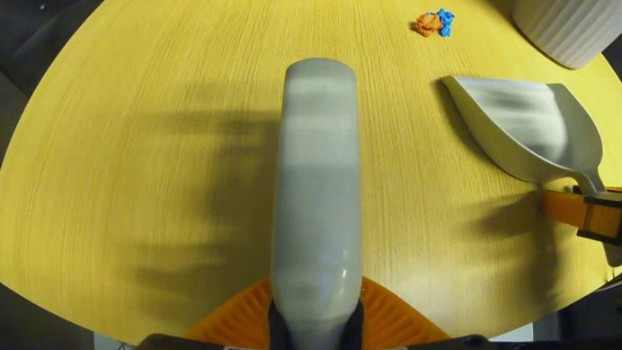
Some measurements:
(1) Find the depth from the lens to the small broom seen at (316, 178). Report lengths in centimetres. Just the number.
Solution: 11.7
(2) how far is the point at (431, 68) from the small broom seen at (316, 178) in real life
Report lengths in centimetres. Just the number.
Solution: 24.5
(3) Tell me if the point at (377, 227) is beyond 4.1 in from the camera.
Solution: yes
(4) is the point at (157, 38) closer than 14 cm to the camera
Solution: no
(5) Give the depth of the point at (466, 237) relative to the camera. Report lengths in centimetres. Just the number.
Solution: 20.9
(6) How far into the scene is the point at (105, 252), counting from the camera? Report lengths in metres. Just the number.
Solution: 0.179
